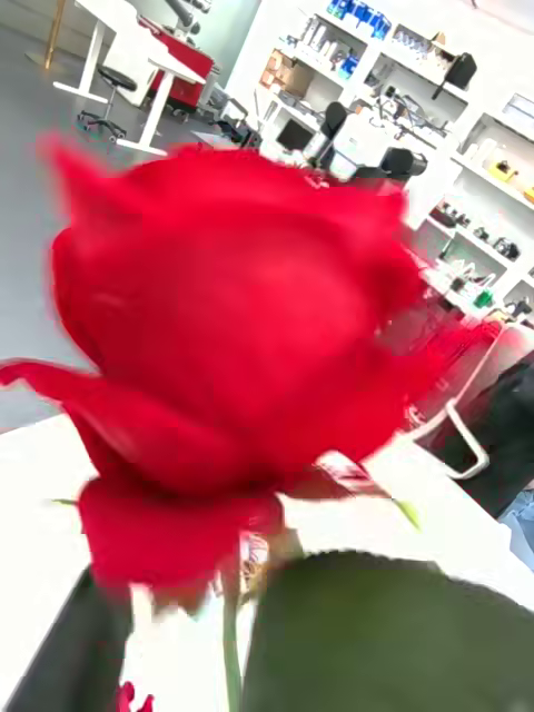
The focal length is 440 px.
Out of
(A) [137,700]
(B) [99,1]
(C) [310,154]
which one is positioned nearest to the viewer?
(A) [137,700]

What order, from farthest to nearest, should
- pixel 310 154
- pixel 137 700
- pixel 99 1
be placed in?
1. pixel 99 1
2. pixel 310 154
3. pixel 137 700

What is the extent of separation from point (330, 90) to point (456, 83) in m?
1.325

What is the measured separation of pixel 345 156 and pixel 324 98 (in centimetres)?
362.6

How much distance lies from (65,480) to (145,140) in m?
4.446

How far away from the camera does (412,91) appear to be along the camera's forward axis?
467.2cm

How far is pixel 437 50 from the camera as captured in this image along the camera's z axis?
449.0 centimetres

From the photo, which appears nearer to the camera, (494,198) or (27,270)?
(27,270)

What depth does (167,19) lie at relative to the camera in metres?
4.629

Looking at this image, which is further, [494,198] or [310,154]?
[494,198]

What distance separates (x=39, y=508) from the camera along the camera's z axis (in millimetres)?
467

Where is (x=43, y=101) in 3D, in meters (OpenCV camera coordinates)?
(-1.961, -2.267, 3.834)

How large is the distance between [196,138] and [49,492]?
17.125ft

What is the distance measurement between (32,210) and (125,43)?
2.419m

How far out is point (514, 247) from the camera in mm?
4778

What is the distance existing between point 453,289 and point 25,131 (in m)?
3.285

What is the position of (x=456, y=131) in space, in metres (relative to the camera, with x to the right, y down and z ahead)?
(2.063, -2.417, 4.643)

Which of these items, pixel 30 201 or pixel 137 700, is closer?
pixel 137 700

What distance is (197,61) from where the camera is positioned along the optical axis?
4.702m

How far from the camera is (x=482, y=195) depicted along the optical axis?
4775mm

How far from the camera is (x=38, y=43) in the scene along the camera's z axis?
15.071 feet

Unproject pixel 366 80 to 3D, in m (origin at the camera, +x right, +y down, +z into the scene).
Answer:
(1.120, -3.037, 4.752)

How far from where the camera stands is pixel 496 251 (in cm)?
485.7
